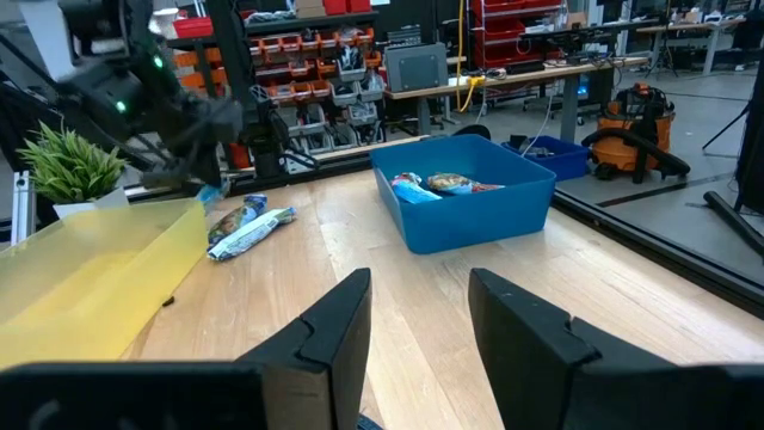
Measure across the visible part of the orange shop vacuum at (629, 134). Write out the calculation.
Physical size ≈ 56.0 cm
Edge pixels: (619, 92), (641, 179)
Size in the image = √((641 − 619)² + (179 − 92)²) = 90 px
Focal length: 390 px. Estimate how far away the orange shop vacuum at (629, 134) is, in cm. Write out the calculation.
Depth = focal length × physical size / size in the image = 390 × 56.0 / 90 = 242.7 cm
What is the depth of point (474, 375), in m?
0.29
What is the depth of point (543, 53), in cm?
343.9
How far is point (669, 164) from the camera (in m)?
2.37
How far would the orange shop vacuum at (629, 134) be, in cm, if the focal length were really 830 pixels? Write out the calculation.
Depth = focal length × physical size / size in the image = 830 × 56.0 / 90 = 516.4 cm
